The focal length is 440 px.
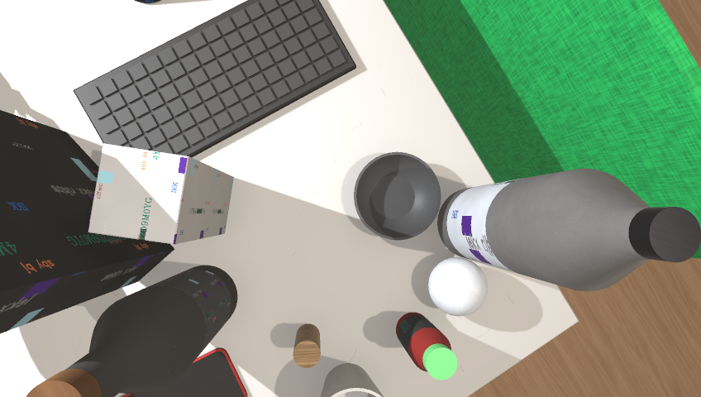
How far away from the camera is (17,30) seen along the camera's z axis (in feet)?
1.685

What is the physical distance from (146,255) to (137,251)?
0.041 feet

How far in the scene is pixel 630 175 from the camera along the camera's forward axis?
582 millimetres

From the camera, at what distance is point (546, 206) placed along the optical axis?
0.304 m

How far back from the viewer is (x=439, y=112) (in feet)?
1.803

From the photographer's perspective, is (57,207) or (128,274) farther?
(128,274)

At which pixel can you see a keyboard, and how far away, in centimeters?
(217,78), 51.3 centimeters

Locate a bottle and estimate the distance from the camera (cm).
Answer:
(149,337), 30.0 cm

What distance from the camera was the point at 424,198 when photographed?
532 mm

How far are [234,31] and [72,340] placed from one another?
402 millimetres

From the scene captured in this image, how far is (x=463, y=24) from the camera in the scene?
74.4 centimetres

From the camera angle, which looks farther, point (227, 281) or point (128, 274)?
point (227, 281)

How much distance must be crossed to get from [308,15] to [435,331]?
1.264 ft

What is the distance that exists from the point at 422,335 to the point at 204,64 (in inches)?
15.28

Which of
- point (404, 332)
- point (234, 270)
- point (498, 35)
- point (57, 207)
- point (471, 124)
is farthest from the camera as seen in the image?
point (471, 124)

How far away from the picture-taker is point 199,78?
1.677ft

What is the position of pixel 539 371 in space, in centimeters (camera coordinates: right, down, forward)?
(50.6, 46.4, 118.2)

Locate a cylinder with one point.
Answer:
(307, 346)

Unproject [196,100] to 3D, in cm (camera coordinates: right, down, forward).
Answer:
(-17.8, -11.3, 51.0)

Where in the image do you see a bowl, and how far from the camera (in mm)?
(397,196), 538 mm

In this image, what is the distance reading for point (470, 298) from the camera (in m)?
0.477
